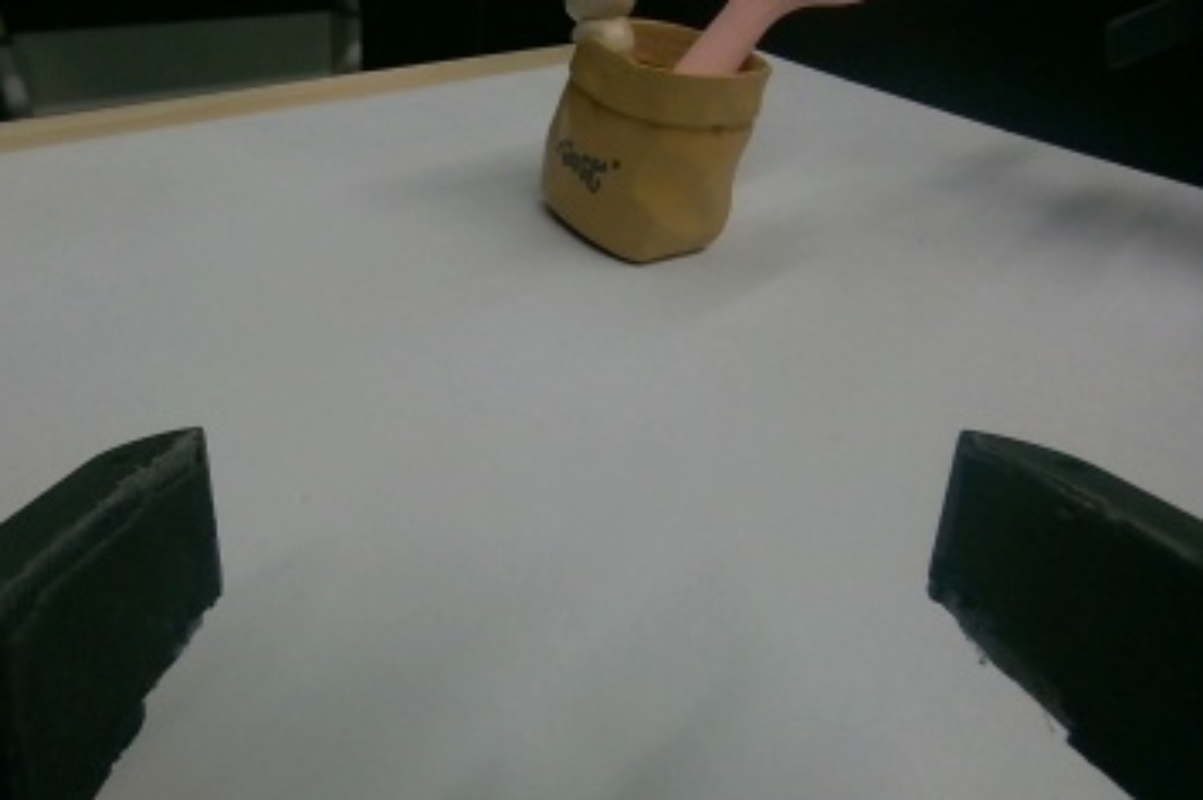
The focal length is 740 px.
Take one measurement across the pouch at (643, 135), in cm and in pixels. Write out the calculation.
Physical span ≈ 7.8 cm
Edge pixels: (556, 109), (738, 164)
Span in pixels = √((738 − 556)² + (164 − 109)²) = 190 px
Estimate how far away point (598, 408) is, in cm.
23.4
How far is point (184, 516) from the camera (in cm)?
7.7
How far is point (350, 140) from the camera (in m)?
0.378
